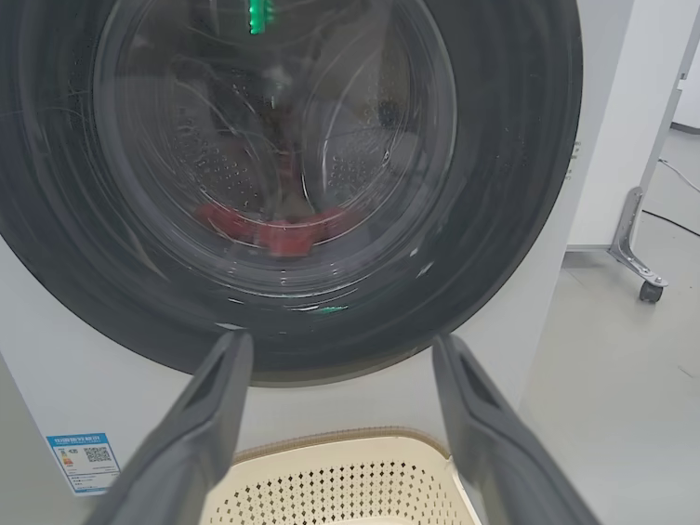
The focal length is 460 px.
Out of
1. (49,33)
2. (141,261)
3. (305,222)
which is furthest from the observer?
(305,222)

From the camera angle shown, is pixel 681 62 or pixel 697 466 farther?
pixel 681 62

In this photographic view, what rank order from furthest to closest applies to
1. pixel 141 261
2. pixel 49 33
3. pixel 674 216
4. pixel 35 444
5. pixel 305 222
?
pixel 674 216 > pixel 35 444 > pixel 305 222 > pixel 141 261 > pixel 49 33

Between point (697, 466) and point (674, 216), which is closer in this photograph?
point (697, 466)

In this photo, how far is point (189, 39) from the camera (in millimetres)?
377

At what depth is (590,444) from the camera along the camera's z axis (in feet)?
2.225

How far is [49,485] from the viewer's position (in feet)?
1.873

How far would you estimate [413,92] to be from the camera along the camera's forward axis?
0.401 metres

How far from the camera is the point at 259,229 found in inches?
19.33

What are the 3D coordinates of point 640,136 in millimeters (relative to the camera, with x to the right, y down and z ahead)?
(662, -287, 1034)

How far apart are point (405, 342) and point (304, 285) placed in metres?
0.116

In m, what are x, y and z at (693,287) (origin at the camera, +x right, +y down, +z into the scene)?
(0.889, 0.064, 1.139)

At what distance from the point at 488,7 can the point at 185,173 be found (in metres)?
0.294

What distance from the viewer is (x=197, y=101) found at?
41.1 cm

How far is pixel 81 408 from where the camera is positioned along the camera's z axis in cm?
46.6

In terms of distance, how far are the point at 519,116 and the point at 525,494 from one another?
0.356 meters

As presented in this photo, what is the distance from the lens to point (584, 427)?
2.331 ft

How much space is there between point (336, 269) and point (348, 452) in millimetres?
214

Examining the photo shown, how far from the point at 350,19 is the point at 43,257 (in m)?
0.310

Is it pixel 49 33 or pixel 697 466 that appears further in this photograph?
pixel 697 466

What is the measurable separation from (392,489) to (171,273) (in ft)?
1.166

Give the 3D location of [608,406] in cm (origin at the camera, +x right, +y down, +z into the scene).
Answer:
(45.0, 25.0, 75.6)

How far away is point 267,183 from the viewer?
467mm
